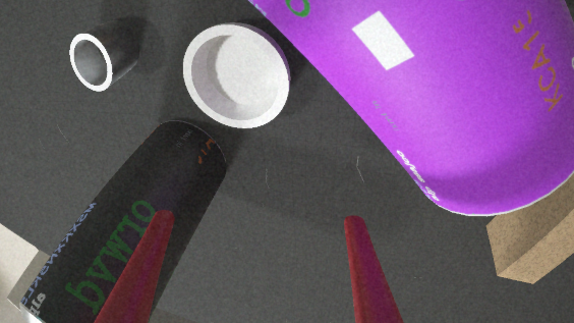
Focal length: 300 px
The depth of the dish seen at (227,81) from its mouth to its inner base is 1.1 centimeters.
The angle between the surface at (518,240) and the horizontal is 90 degrees.
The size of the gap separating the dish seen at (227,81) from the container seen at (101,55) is 3.6 centimeters.
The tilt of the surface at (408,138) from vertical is 51 degrees.
